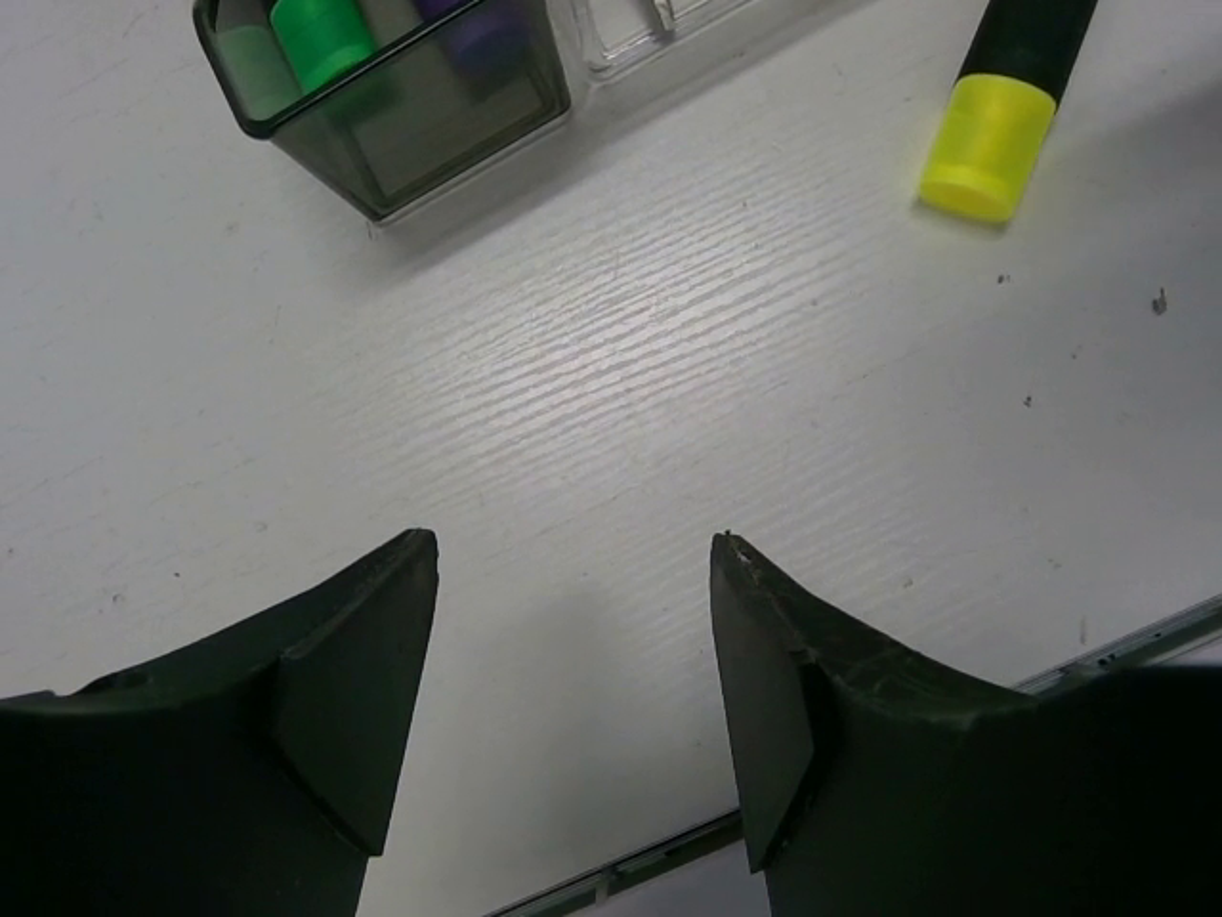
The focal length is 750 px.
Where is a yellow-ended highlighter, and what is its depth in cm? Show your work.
Position in the image: (1020, 62)
Edge pixels: (956, 82), (1053, 117)
Span in pixels = sqrt((1053 - 956)^2 + (117 - 82)^2) = 103 px
Physical span ≈ 2.7 cm
Depth = focal length * physical span / span in pixels = 750 * 2.7 / 103 = 19.7 cm
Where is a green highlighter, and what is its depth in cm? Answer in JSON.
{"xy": [325, 37], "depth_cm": 22.1}
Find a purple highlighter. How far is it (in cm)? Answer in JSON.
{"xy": [485, 39], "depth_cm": 17.9}
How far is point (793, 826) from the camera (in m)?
0.086
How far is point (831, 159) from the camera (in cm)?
21.6
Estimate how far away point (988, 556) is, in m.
0.202
